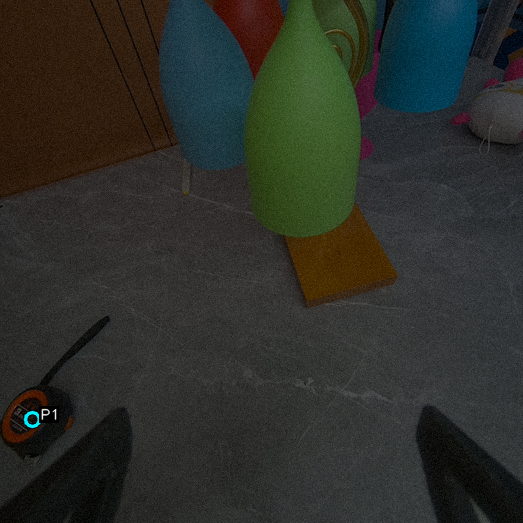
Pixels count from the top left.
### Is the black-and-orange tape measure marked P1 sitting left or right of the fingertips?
Left

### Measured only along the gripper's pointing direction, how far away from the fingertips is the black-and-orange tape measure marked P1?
Approx. 135 millimeters

